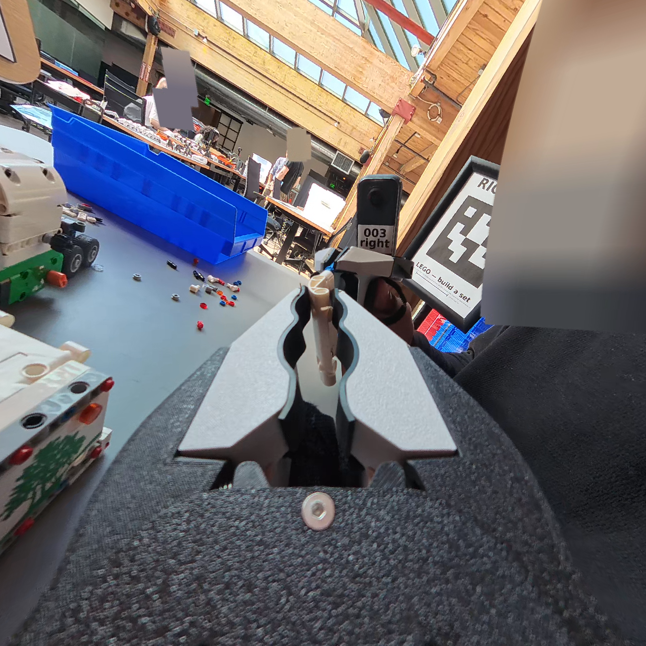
How far away does the spot at pixel <173, 199> sit from the point where this was shot in meters? Answer in a sentence.
Answer: The z-distance from the camera to the spot at pixel <173, 199> is 0.41 m.
Give me the direct distance from the spot at pixel <173, 199> to the spot at pixel <438, 303>. Use meters. Reply in plain English.
Answer: Straight-line distance, the spot at pixel <173, 199> to the spot at pixel <438, 303>: 0.57 m.
Distance between the spot at pixel <457, 572> and the spot at pixel <407, 332> please
Use meters. Answer in a sentence.
Answer: A string stretched from the spot at pixel <457, 572> to the spot at pixel <407, 332> would measure 0.25 m.
